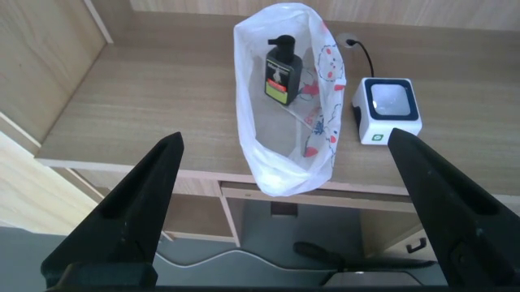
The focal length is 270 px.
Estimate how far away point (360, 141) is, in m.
0.483
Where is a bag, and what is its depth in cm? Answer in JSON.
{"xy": [288, 140], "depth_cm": 47.7}
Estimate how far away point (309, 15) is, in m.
0.484
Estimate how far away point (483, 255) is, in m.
0.073
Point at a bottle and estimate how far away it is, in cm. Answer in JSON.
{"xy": [282, 61], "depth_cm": 44.8}
